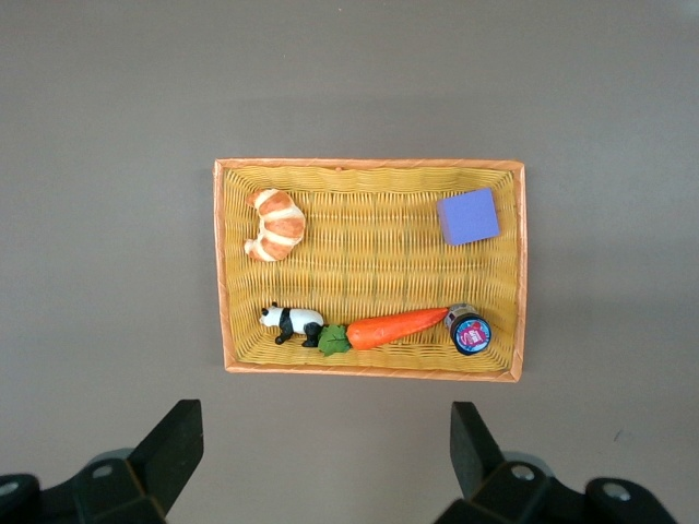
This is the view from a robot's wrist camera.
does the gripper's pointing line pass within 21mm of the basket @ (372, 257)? no
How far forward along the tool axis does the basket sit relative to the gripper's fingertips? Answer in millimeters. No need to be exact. 444mm forward.
